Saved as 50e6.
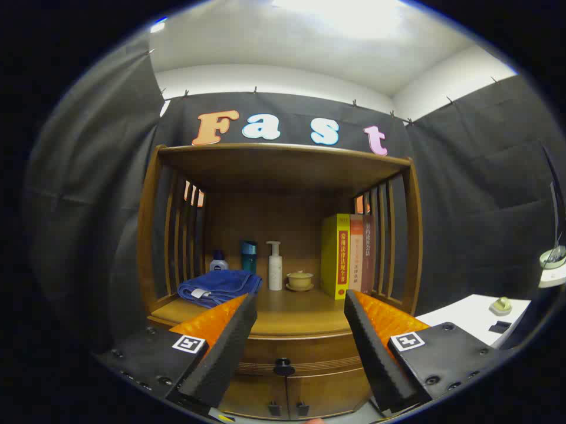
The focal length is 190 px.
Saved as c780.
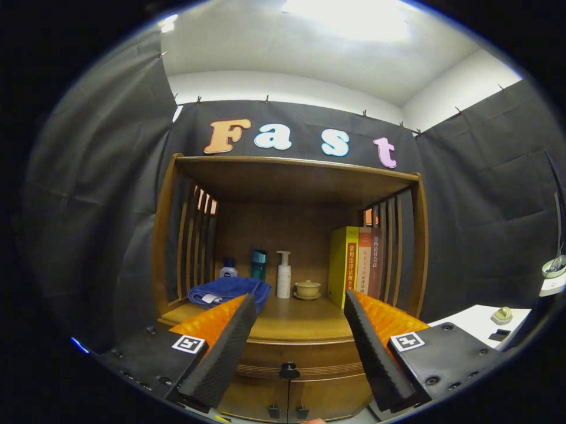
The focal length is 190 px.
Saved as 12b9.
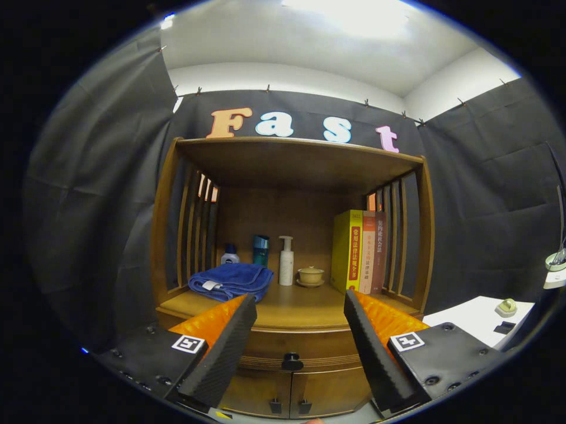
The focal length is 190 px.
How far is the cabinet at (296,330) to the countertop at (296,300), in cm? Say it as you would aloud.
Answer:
Nineteen centimetres.
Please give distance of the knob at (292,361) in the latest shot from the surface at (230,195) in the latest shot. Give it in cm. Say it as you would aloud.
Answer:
Seventy-three centimetres.
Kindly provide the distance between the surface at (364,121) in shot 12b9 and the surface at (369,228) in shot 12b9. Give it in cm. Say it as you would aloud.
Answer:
One hundred fifty-one centimetres.
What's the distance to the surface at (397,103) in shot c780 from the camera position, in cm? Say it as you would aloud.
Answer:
Two hundred nineteen centimetres.
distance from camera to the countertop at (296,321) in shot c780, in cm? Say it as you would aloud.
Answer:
Forty-four centimetres.
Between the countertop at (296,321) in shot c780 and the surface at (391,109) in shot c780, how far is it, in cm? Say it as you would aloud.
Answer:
Three hundred nine centimetres.
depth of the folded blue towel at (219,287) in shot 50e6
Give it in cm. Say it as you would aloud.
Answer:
Forty-seven centimetres.
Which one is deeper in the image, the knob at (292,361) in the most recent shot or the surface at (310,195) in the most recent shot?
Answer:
The surface at (310,195) in the most recent shot.
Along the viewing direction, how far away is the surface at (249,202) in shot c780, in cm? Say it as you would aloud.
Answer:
Eighty-two centimetres.
